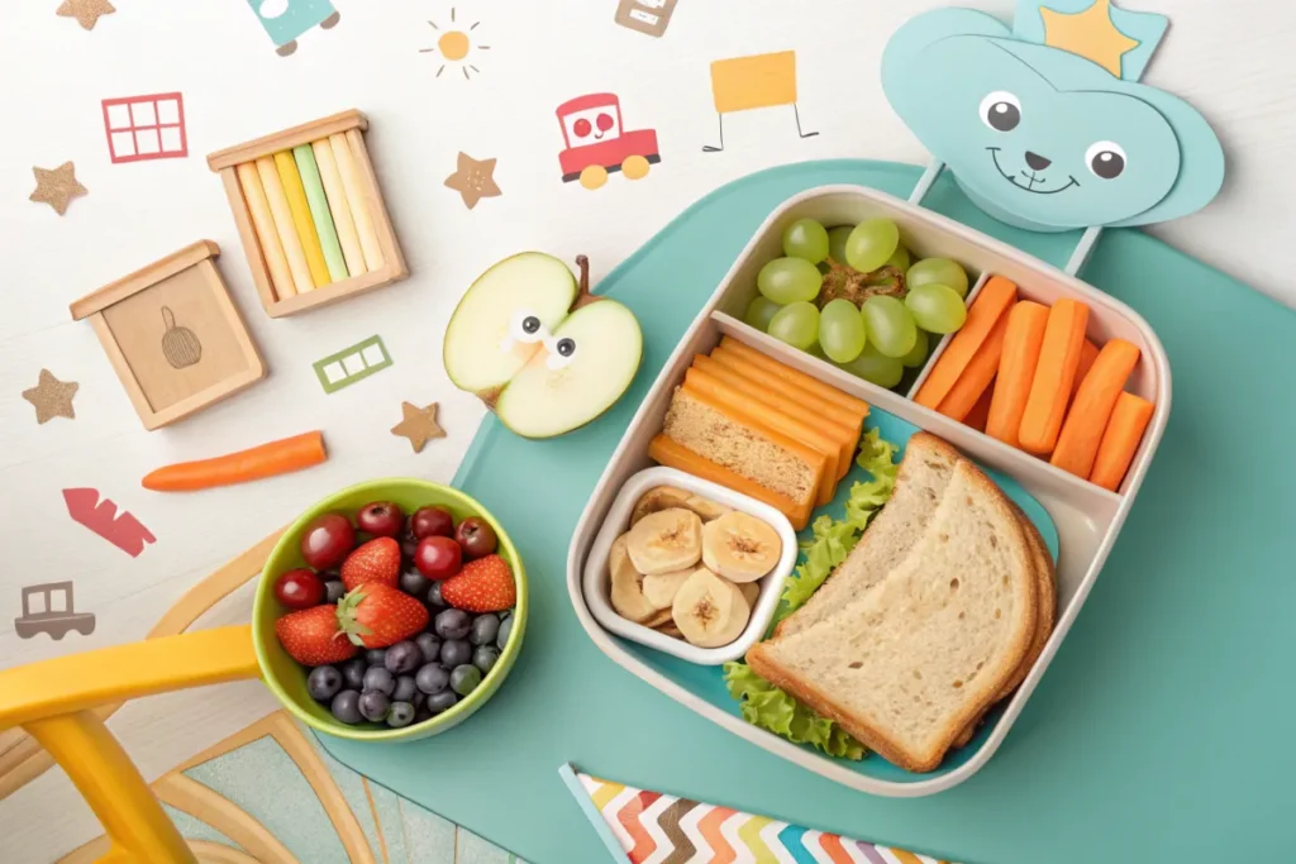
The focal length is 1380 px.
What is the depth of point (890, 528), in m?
0.546
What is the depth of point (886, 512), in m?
0.545
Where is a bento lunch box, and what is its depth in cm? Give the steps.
Location: (1034, 476)
Edges: (687, 703), (1049, 268)
Apparent size = √((1049 - 687)² + (703 - 268)²) = 566 px
True size ≈ 22.2 cm
Depth = focal length · true size / apparent size = 1380 · 22.2 / 566 = 54.1 cm
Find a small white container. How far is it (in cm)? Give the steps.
Location: (622, 526)
Edges: (592, 547), (781, 586)
Apparent size = √((781 - 592)² + (586 - 547)²) = 193 px
True size ≈ 7.6 cm
Depth = focal length · true size / apparent size = 1380 · 7.6 / 193 = 54.3 cm
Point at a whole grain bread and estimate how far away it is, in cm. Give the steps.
Location: (918, 616)
Edges: (851, 734), (992, 482)
Apparent size = √((992 - 851)² + (734 - 482)²) = 289 px
True size ≈ 11.1 cm
Depth = focal length · true size / apparent size = 1380 · 11.1 / 289 = 53.0 cm
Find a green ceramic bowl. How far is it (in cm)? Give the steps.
Location: (290, 558)
Edges: (285, 706), (477, 504)
Apparent size = √((477 - 285)² + (706 - 504)²) = 279 px
True size ≈ 11.2 cm
Depth = focal length · true size / apparent size = 1380 · 11.2 / 279 = 55.4 cm
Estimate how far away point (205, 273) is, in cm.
60.6
